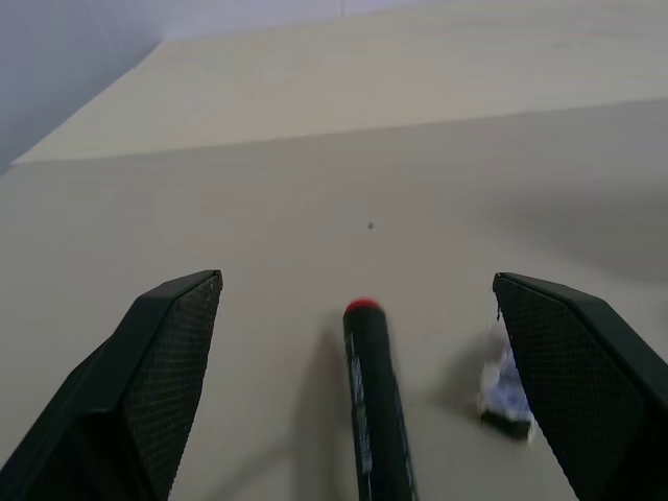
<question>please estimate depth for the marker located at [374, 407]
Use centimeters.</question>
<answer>13.9 centimeters</answer>
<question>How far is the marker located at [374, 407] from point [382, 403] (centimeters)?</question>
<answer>0.3 centimeters</answer>
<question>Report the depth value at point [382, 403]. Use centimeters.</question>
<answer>13.9 centimeters</answer>
